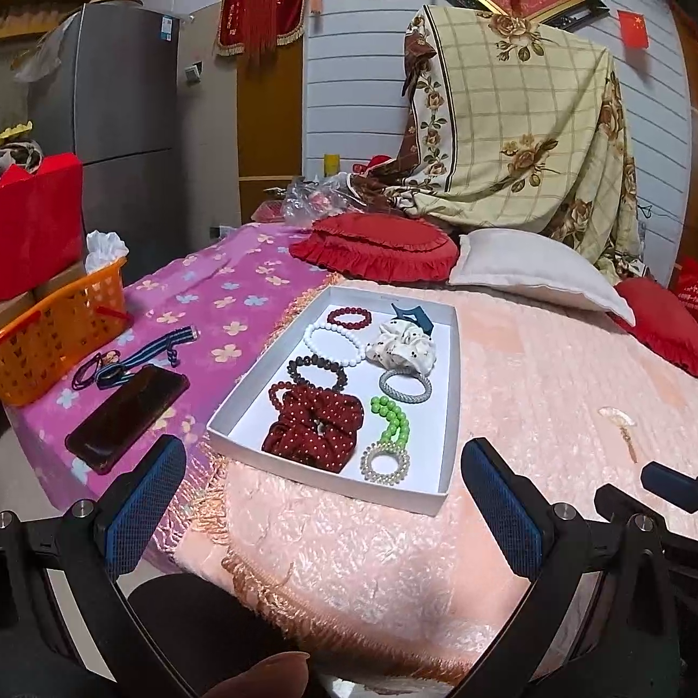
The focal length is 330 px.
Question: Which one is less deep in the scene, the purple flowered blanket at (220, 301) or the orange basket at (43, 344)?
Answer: orange basket

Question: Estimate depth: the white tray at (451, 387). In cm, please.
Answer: 35

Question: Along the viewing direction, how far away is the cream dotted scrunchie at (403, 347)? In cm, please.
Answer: 36

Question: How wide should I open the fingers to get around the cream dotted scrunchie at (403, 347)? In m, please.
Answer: 0.07

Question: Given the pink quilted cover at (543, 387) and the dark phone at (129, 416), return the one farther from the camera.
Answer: pink quilted cover

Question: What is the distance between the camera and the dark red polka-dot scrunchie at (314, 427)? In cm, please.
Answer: 29

